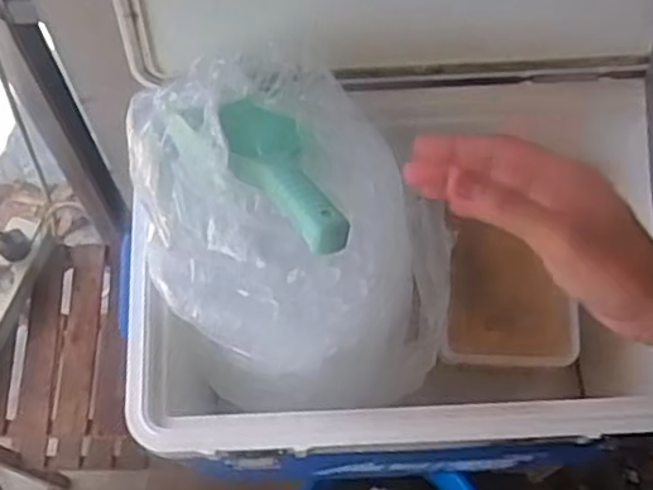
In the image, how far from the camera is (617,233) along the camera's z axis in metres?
0.419

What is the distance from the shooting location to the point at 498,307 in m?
0.769

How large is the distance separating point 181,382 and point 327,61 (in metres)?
0.318

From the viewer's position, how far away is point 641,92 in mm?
727

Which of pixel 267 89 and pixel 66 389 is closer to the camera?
pixel 267 89

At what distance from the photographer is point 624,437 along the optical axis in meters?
0.622

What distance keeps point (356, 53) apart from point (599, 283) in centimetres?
35.5

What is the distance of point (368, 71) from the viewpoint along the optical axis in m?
0.712

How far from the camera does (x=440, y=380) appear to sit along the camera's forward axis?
31.75 inches

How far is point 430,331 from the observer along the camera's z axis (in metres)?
0.715

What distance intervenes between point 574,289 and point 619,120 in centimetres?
35.7

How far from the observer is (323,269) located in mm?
605

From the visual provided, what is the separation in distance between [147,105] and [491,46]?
30.3cm

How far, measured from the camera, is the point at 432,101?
2.389 feet

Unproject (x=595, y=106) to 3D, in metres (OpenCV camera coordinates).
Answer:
(0.239, -0.124, 0.728)

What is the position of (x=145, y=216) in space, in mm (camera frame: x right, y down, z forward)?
(-139, -22, 610)

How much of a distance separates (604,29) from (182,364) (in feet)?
1.550

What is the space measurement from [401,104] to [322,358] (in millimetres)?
245

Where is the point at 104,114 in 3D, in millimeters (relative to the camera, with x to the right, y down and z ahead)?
(-253, -149, 900)
